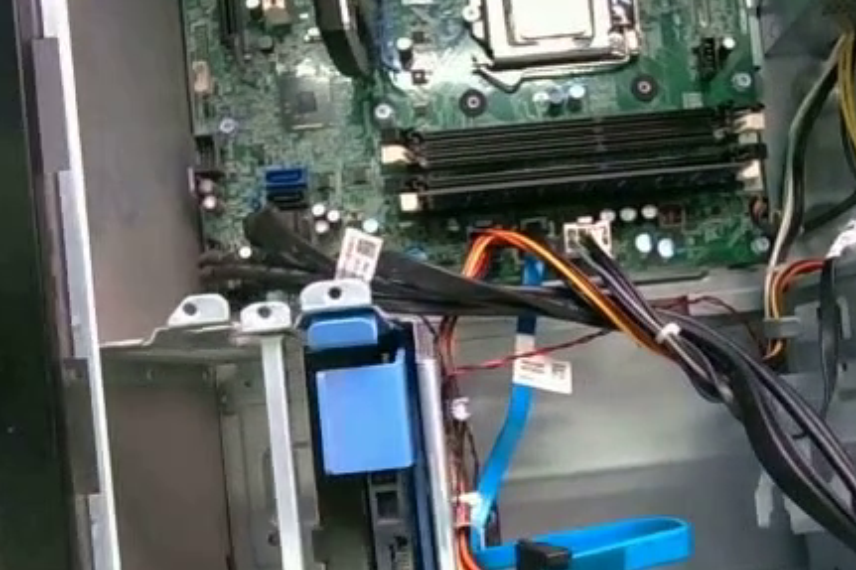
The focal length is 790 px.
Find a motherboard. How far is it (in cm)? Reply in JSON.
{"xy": [431, 58], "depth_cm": 33.8}
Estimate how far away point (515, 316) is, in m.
0.287
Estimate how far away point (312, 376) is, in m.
0.197
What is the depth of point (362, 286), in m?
0.194
